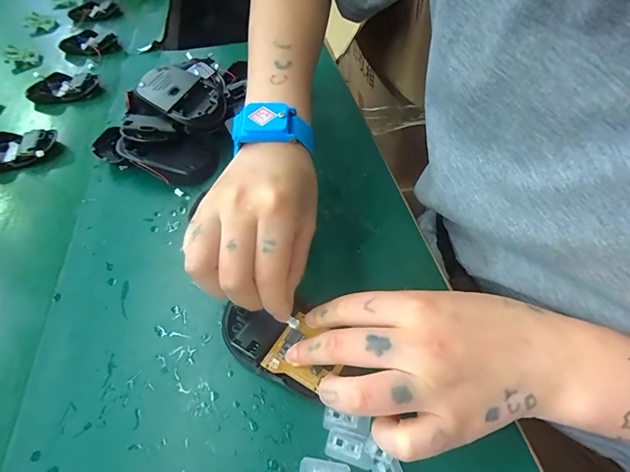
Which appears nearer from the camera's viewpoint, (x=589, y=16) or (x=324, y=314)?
(x=589, y=16)

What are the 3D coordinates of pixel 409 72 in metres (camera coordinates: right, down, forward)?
(0.148, -0.255, 0.581)

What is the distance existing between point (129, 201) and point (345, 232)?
0.682ft

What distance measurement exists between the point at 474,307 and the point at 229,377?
157 millimetres

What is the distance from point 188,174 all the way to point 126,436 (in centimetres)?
22.6

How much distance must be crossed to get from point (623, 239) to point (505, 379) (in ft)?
0.273

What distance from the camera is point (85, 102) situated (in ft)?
1.608

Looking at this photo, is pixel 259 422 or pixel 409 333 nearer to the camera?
pixel 409 333

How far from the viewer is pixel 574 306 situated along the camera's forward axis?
23.6 cm

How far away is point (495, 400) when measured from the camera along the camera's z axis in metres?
0.184

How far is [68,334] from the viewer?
0.880ft

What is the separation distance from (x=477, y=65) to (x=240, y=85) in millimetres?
258

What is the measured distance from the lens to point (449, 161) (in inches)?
10.83

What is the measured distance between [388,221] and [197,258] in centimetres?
17.9

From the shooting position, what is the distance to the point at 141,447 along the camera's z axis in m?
0.218

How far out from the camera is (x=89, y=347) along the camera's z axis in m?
0.260

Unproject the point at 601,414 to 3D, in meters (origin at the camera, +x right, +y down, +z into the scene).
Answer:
(0.140, 0.088, 0.182)

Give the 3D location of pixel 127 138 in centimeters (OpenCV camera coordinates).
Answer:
(-18.1, -9.5, 35.9)

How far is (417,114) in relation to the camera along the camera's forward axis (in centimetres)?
49.4

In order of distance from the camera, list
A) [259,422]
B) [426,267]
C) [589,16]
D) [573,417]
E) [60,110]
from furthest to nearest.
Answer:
[60,110] → [426,267] → [259,422] → [573,417] → [589,16]

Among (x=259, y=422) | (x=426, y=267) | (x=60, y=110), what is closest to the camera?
(x=259, y=422)

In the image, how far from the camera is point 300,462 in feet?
0.685
